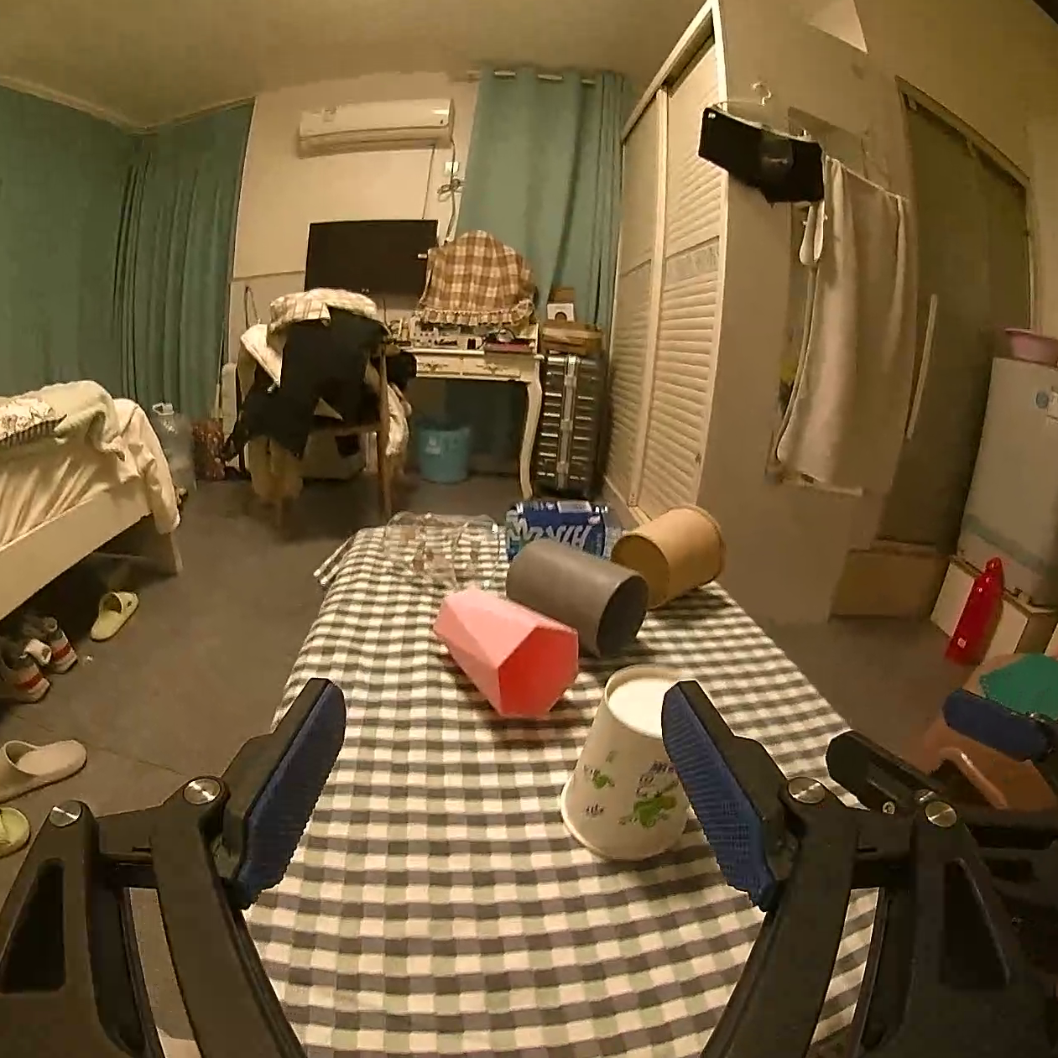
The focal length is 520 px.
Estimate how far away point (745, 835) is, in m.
0.069
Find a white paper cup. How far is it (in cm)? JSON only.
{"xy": [626, 805], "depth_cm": 21.2}
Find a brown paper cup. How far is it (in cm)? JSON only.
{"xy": [677, 550], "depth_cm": 44.0}
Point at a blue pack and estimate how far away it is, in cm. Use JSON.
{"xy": [584, 524], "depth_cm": 50.1}
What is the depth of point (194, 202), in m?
2.294
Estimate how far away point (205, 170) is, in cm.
220.3
